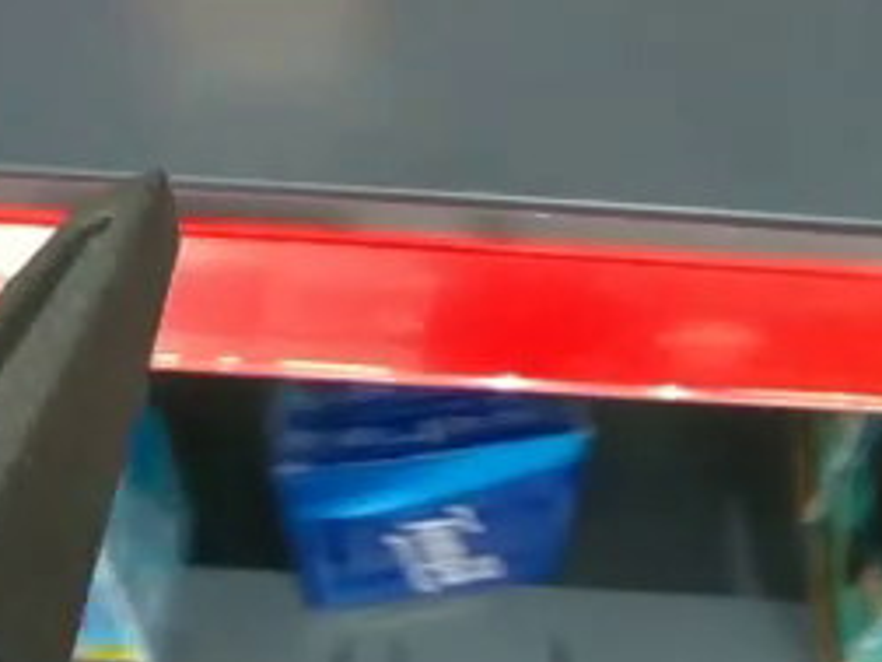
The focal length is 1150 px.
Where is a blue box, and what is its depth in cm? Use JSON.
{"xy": [425, 478], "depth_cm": 55.0}
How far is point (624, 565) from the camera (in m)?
0.669
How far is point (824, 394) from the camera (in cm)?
28.9
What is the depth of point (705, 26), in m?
0.329
